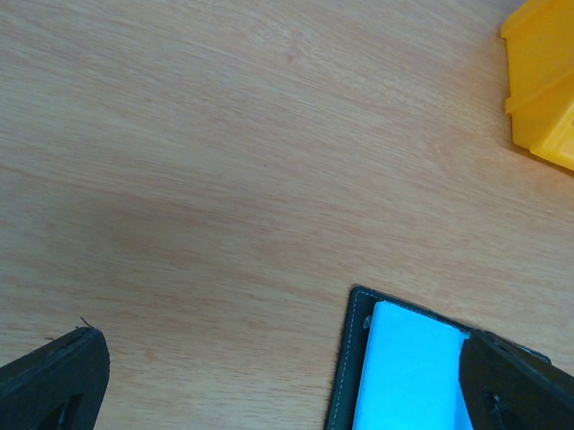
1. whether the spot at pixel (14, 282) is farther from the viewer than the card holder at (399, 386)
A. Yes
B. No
B.
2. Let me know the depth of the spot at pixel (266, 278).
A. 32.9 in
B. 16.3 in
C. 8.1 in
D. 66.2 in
C.
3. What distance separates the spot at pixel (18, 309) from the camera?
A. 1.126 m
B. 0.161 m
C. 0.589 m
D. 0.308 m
B.
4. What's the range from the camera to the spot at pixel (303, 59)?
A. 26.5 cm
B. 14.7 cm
A.
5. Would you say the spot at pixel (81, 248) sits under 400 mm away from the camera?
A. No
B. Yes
B.
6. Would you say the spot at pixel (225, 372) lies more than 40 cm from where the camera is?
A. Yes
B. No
B.
